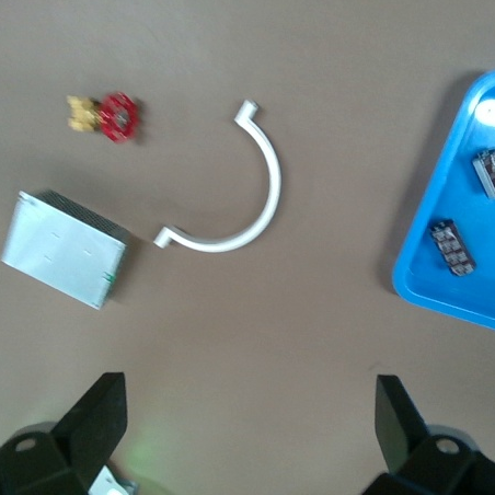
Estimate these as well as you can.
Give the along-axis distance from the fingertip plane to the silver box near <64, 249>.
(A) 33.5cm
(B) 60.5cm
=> A
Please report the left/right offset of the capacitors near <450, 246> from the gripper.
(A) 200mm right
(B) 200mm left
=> A
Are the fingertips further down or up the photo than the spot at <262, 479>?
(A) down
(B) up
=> B
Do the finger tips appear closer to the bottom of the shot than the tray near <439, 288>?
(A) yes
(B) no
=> A
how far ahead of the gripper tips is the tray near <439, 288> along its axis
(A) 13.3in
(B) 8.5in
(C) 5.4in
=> A
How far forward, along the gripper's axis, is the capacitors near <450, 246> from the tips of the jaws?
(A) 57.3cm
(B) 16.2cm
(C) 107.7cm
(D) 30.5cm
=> D
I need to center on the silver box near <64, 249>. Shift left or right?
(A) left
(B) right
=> A
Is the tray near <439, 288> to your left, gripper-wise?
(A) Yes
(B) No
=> B
